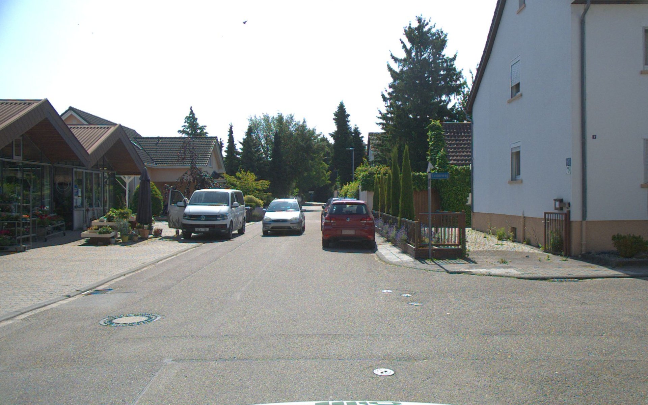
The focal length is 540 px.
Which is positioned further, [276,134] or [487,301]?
[276,134]

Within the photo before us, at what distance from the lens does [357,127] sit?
68.4m

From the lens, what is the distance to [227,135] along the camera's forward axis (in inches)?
2371

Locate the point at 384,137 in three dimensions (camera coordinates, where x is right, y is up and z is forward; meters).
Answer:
(6.51, 6.93, 64.34)

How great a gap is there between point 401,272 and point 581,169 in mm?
6111

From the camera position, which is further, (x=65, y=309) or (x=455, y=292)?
(x=455, y=292)

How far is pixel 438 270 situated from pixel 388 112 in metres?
53.9

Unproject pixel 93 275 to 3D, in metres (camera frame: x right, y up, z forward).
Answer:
(-5.16, -1.60, 11.92)

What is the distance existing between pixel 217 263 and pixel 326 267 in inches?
117

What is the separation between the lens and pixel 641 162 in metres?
14.2

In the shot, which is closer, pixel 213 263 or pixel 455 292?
pixel 455 292

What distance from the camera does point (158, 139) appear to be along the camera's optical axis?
4780 cm

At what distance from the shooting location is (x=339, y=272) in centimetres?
1161

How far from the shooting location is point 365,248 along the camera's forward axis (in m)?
17.6

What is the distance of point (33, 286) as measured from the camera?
34.4ft

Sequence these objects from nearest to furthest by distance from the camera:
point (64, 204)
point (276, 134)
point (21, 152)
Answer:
point (21, 152) → point (64, 204) → point (276, 134)

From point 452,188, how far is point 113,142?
16.6 m

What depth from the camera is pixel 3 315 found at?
7.87 metres

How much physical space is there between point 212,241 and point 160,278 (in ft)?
30.8

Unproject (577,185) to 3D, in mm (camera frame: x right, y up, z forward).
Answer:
(6476, 335, 14229)

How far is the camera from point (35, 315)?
26.0ft

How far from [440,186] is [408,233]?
13255 mm

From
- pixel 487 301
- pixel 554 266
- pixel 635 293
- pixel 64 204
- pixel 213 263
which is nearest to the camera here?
pixel 487 301
